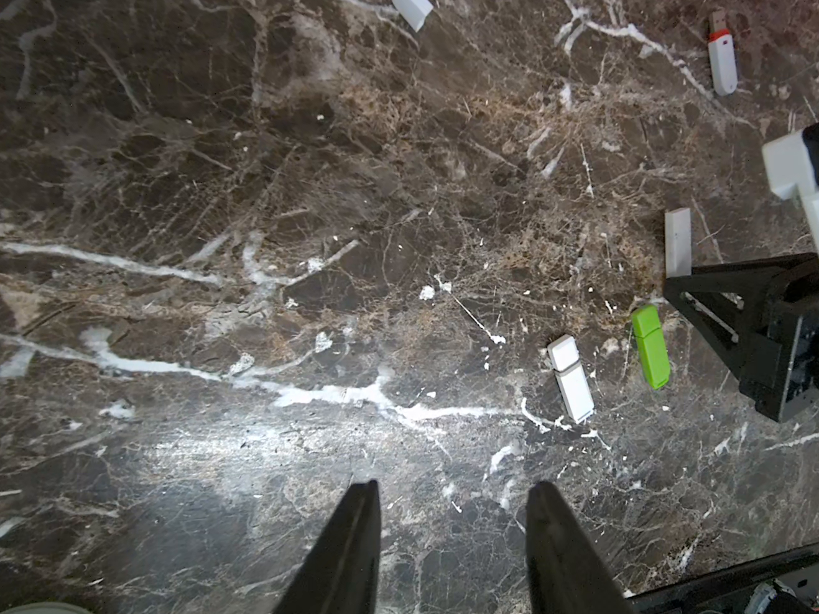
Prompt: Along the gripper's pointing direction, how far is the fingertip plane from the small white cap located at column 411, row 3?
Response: Still 18.3 cm.

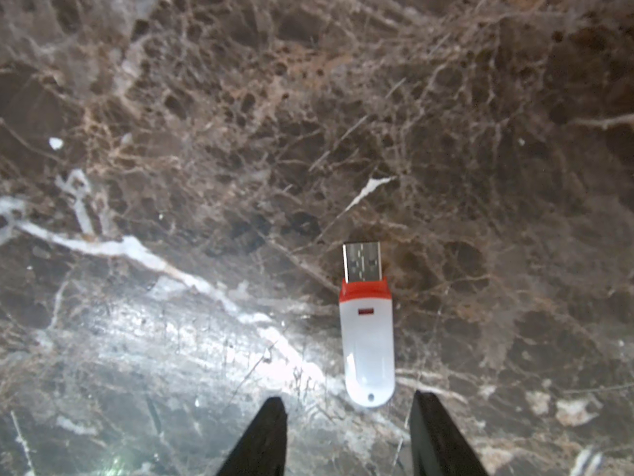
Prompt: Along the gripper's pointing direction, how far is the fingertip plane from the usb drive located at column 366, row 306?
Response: Still 2.2 cm.

